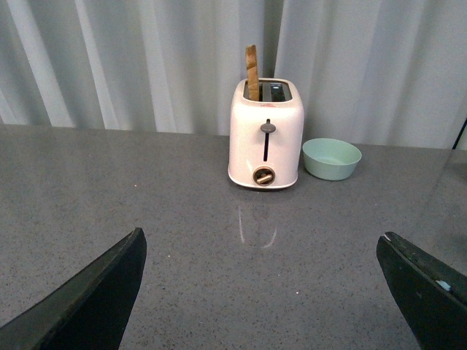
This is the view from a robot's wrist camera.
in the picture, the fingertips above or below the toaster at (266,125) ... below
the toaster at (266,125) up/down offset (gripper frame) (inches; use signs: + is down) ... +3.4
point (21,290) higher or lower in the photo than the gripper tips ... lower
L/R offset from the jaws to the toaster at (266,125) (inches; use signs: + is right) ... +1.7
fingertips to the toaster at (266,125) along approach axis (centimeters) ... 36.1
